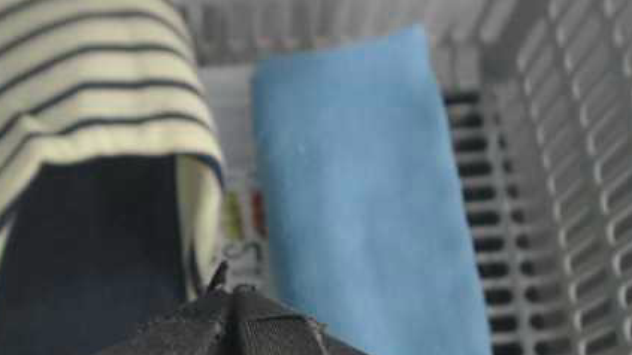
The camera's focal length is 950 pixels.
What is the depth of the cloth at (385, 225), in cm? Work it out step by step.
Physical size ≈ 8.1 cm
Edge pixels: (273, 249), (463, 210)
Size in the image = √((463 - 273)² + (249 - 210)²) = 194 px
Distance = focal length × physical size / size in the image = 950 × 8.1 / 194 = 39.7 cm
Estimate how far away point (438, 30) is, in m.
0.534
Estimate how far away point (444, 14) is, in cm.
52.3
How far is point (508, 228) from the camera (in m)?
0.507
